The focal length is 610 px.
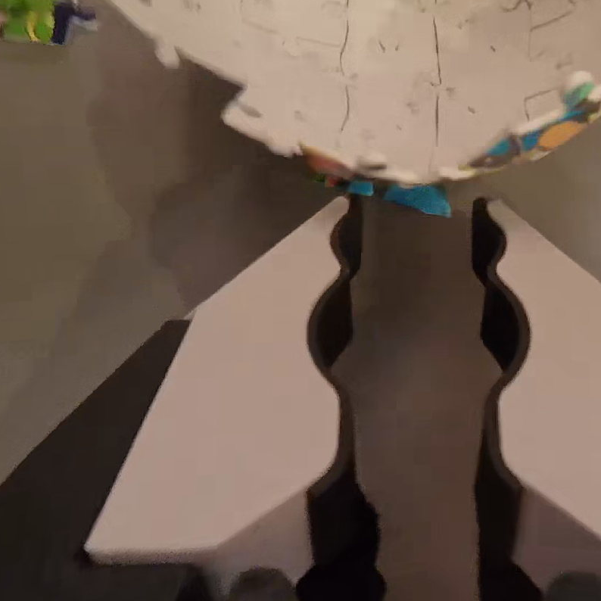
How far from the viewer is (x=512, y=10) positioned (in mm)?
132

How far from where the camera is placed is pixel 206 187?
0.187 m

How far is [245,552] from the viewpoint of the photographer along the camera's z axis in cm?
6.8

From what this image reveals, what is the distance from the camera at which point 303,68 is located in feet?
0.440

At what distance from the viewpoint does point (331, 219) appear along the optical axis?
0.394ft

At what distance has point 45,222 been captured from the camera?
19.8cm

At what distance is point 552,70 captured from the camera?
11.6 centimetres

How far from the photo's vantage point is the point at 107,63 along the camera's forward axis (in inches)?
8.00
